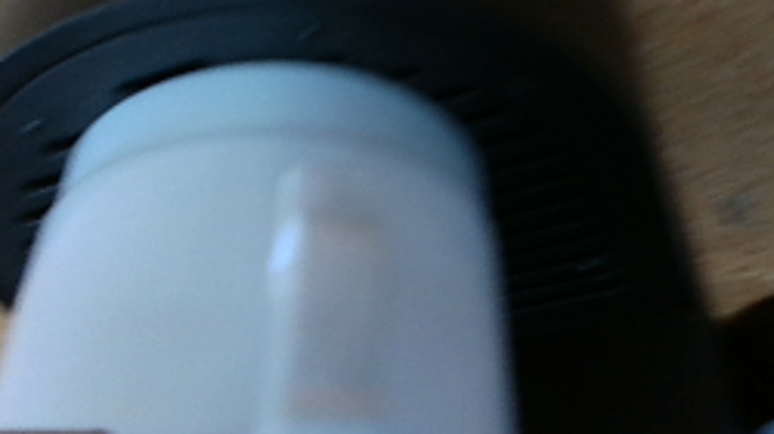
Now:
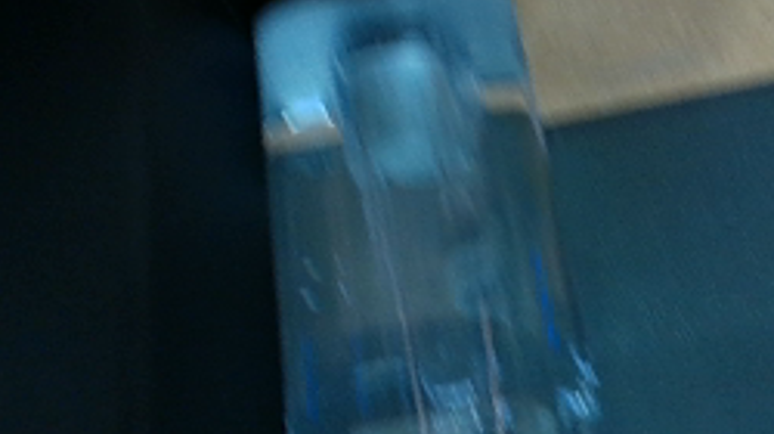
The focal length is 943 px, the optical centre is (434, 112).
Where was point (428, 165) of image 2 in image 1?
out of view
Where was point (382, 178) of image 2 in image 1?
out of view
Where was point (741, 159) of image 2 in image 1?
out of view
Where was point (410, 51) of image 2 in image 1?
out of view
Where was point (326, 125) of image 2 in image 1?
out of view
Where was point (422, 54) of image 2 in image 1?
out of view
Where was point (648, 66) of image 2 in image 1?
out of view
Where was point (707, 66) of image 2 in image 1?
out of view
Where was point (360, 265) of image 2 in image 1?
out of view
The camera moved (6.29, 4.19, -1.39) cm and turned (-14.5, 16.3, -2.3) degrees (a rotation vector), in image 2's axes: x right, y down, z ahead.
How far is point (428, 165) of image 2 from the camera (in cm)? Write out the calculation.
In image 1: out of view, so can't triangulate
Estimated depth ~ 26.4 cm
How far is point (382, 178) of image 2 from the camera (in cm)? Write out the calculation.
In image 1: out of view, so can't triangulate
Estimated depth ~ 26.2 cm
